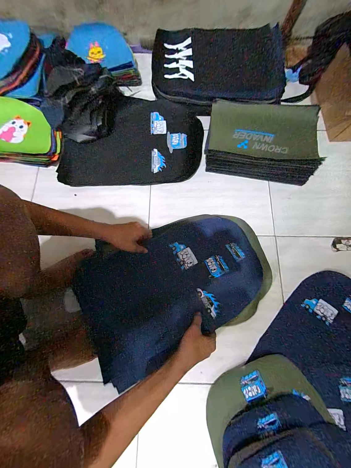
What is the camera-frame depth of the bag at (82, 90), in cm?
59.4
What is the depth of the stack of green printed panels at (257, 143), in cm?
56.8
